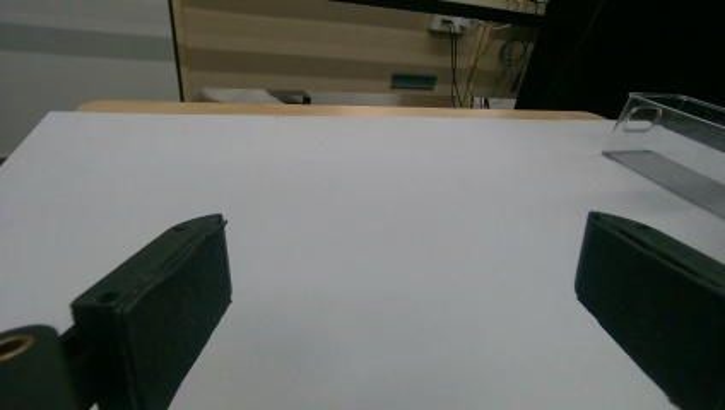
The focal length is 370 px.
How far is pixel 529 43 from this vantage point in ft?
5.33

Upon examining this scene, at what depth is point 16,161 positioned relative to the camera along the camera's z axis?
0.858 ft

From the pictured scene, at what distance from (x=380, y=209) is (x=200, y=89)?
1292 mm

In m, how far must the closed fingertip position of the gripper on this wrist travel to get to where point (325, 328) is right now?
0.09

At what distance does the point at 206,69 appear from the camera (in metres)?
1.30

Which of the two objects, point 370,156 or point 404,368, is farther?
point 370,156

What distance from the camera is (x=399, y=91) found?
5.222 ft

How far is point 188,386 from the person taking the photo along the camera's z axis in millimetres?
145

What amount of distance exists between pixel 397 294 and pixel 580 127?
1.529 ft

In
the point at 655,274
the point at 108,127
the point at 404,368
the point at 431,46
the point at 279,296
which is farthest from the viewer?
the point at 431,46

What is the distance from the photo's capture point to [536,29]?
5.237ft

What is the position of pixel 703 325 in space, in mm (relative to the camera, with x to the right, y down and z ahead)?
(58, 20, 63)

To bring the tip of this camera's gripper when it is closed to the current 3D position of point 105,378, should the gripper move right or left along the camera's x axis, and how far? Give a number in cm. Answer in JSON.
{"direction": "left", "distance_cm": 5.0}

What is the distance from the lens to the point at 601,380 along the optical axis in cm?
17.5

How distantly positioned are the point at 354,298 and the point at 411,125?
0.28m

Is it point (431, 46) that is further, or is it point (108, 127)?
point (431, 46)

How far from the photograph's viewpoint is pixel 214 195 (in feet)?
0.85

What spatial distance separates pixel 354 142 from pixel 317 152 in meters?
0.05

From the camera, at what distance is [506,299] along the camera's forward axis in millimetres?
211

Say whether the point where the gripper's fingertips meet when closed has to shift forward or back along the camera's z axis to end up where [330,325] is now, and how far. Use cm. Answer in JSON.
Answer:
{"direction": "forward", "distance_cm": 6.7}

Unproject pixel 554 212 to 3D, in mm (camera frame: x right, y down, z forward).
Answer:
(159, 6, 307)

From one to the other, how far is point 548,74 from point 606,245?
5.242 ft

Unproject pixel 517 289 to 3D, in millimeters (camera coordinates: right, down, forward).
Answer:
(92, 50, 220)

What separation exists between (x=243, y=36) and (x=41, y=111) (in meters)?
0.68

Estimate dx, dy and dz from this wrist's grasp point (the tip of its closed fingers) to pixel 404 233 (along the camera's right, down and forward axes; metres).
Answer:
(0.018, 0.012, 0.140)

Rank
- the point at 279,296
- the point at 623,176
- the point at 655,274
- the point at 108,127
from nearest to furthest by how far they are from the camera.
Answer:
the point at 655,274 < the point at 279,296 < the point at 108,127 < the point at 623,176
